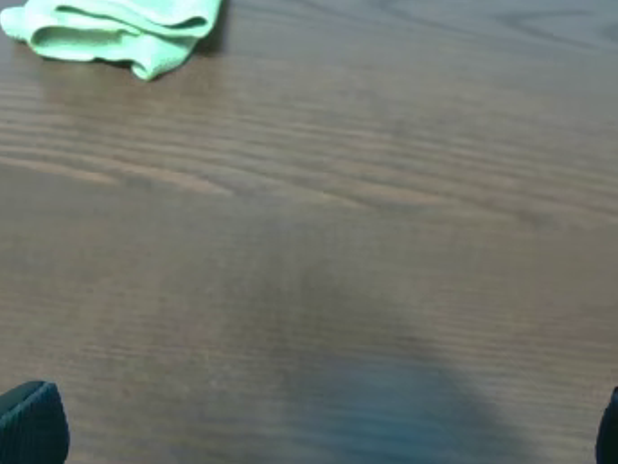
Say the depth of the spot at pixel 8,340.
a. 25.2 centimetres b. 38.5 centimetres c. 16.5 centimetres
a. 25.2 centimetres
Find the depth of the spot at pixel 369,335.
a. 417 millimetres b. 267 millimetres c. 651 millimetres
b. 267 millimetres
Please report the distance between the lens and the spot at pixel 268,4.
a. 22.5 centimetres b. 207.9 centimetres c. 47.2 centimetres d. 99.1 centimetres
c. 47.2 centimetres
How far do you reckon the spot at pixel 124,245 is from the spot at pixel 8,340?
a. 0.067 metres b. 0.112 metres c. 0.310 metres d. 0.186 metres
a. 0.067 metres
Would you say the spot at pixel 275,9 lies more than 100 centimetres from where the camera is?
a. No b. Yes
a. No
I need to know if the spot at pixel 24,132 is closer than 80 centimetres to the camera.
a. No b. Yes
b. Yes
